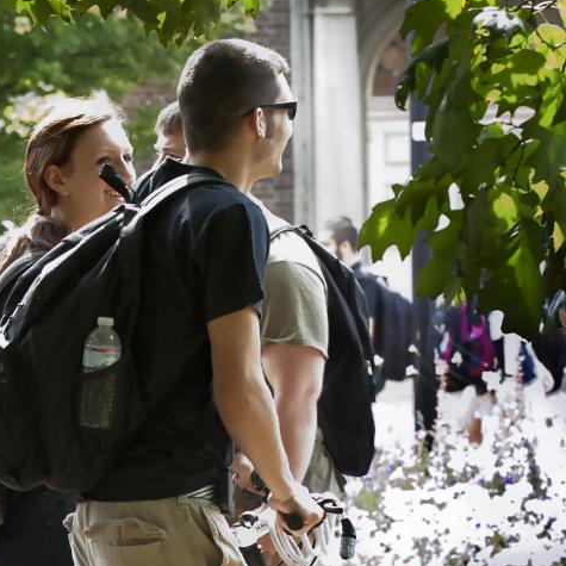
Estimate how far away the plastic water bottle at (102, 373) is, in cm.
717.2
